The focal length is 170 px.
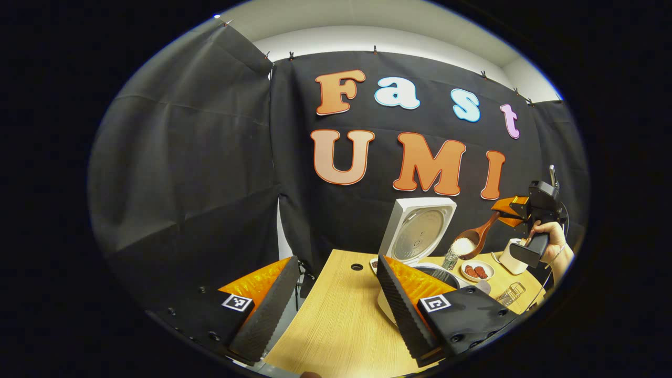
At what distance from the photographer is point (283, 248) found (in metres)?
1.042

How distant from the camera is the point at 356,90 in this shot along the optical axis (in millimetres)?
728

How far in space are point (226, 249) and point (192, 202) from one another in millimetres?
265

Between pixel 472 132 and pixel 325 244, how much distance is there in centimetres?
116.0

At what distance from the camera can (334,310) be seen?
16.07 inches

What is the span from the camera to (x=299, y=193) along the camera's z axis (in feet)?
3.227

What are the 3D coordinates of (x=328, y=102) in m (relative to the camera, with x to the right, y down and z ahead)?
(-0.040, -0.534, 0.778)

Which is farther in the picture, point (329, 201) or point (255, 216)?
point (329, 201)

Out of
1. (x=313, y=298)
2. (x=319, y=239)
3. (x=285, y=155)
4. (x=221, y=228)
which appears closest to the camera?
(x=313, y=298)

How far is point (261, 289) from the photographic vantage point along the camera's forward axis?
86mm

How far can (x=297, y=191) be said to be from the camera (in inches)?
38.48

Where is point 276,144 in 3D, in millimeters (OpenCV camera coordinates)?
(-341, -303, 888)

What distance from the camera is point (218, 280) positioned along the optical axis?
1.517 feet

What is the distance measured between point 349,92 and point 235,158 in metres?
0.669

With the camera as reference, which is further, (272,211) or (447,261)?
(272,211)

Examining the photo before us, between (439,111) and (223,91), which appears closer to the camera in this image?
(223,91)

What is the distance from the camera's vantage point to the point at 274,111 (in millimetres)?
840

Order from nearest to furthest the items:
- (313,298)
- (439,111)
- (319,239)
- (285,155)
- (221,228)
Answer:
(313,298) → (221,228) → (439,111) → (285,155) → (319,239)

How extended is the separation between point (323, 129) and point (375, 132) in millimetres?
270

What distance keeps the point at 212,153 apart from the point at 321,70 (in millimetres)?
791

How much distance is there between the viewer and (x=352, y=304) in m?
0.444

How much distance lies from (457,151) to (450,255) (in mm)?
558

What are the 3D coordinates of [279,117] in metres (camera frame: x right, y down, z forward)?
(-0.327, -0.484, 0.853)
